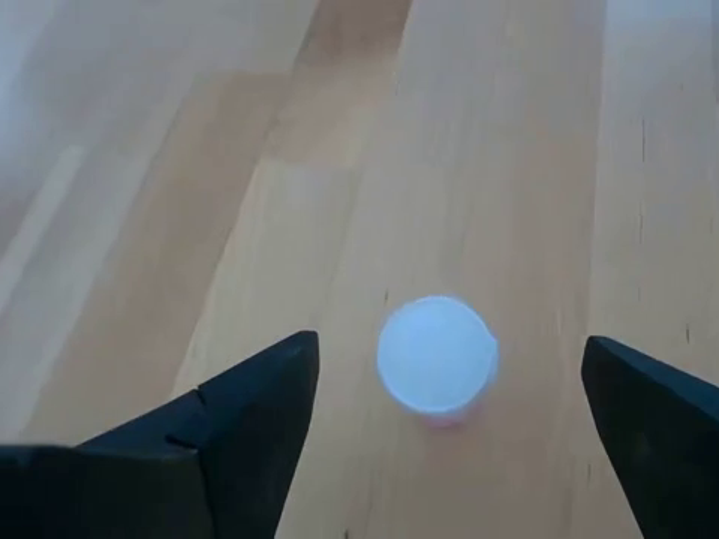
Query: Can you tell how far pixel (x=83, y=243) is from the camera? Answer in a sentence.
Result: The depth is 21.3 cm.
Query: quick q: pixel (x=301, y=490) under 28 cm from the cam? Answer yes or no.
Result: yes
Query: Work out how far pixel (x=259, y=110) is from the camera's viewpoint. Tell me briefly.
Result: 22.8 cm, roughly.
